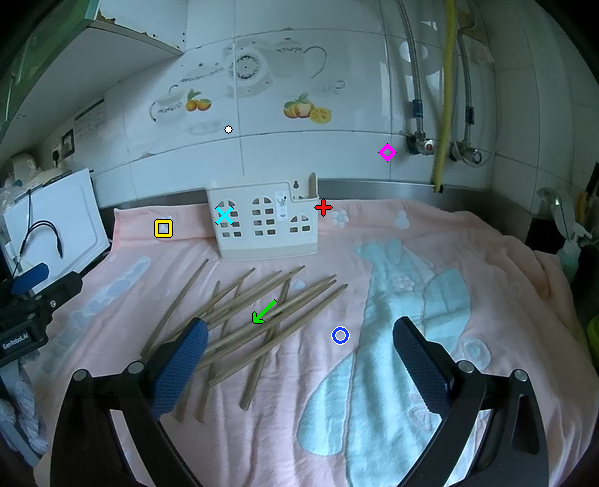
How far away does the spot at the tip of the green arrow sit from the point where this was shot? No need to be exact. Somewhere near 29 cm.
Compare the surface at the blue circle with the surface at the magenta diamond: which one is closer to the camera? Closer: the surface at the blue circle
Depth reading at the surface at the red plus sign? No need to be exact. The camera is 49 cm from the surface at the red plus sign.
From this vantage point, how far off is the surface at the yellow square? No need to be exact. Close to 51 cm.
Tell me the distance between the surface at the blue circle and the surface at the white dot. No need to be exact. Just about 46 cm.
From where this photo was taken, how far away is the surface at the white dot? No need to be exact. Roughly 44 cm from the viewpoint.
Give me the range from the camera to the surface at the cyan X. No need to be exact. Depth: 39 cm.
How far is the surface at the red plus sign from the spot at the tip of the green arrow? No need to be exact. Estimated: 29 cm.
